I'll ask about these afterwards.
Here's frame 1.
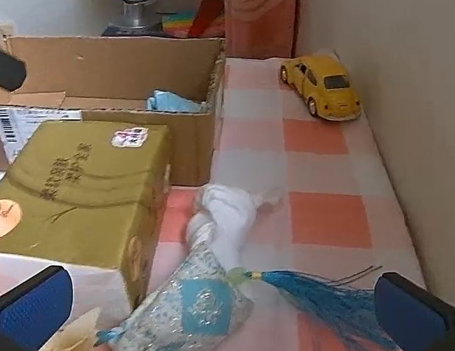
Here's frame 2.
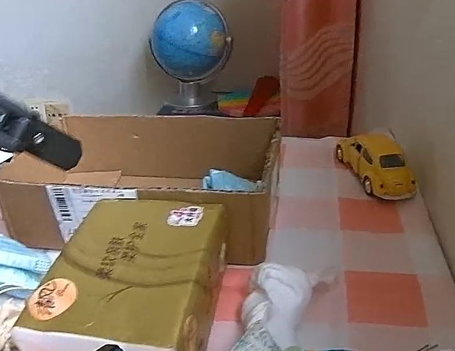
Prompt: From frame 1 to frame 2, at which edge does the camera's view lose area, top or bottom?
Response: bottom

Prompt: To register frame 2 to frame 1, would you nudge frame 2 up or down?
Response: up

